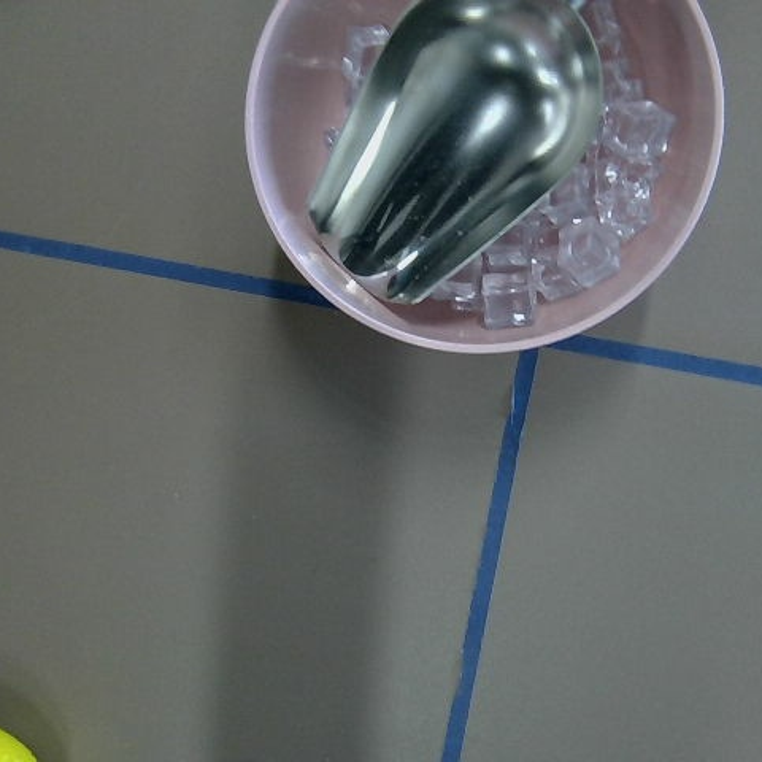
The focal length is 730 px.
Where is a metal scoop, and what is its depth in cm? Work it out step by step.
Location: (475, 111)
Edges: (380, 58), (529, 207)
Span in the image = sqrt((529 - 380)^2 + (207 - 58)^2) = 211 px
Real span ≈ 9.1 cm
Depth = focal length * real span / span in the image = 730 * 9.1 / 211 = 31.5 cm
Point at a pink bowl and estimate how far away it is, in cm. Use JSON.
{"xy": [296, 86], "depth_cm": 34.3}
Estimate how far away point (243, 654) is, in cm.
41.2
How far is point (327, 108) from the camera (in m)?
0.368
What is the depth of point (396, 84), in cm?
31.9
